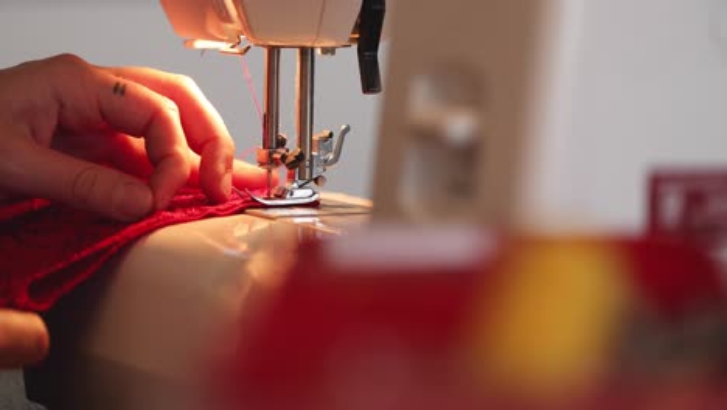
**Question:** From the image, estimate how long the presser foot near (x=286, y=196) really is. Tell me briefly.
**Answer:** Roughly 3.0 centimeters at its longest.

